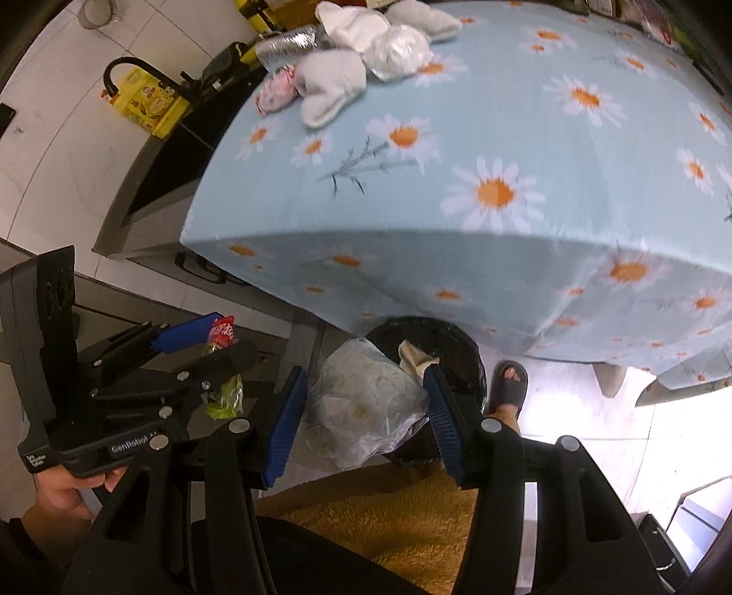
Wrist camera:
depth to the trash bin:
0.468 meters
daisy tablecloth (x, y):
(457, 228)
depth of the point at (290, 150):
0.209 meters
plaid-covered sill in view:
N
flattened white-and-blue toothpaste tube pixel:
flattened white-and-blue toothpaste tube not found
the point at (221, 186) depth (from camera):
0.243 meters
